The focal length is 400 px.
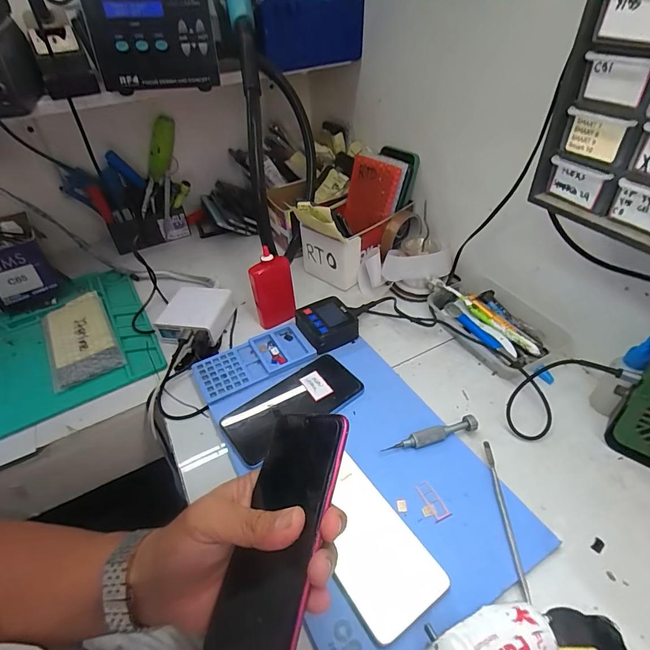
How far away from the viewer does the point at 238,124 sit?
0.76 metres

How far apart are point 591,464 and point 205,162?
0.84 m

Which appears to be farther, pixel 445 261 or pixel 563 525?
pixel 445 261

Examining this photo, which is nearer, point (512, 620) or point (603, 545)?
point (512, 620)

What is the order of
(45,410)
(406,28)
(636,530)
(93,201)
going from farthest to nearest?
(93,201), (406,28), (45,410), (636,530)

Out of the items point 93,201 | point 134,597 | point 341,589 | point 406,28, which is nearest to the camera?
point 134,597

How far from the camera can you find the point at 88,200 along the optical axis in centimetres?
74.6

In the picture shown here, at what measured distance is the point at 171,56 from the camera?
0.52 metres

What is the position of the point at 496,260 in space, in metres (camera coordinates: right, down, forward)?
(0.248, -0.094, 0.572)

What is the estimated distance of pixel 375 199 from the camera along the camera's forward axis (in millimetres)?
628

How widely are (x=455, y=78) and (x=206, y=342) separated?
1.892 feet

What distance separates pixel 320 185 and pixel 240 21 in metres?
0.28

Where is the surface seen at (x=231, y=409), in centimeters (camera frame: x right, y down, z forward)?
(-11.0, 9.9, 46.5)

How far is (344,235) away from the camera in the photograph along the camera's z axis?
580 mm

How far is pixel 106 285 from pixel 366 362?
476 mm

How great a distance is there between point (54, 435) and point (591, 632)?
563mm

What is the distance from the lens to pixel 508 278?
56.7cm

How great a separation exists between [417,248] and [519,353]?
0.746 ft

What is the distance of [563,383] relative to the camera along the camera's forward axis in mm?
486

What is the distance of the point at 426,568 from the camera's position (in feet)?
1.09

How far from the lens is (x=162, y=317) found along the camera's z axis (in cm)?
59.5

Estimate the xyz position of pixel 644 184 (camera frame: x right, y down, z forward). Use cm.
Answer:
(22.6, -9.9, 28.0)

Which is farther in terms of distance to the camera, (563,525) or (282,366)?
(282,366)
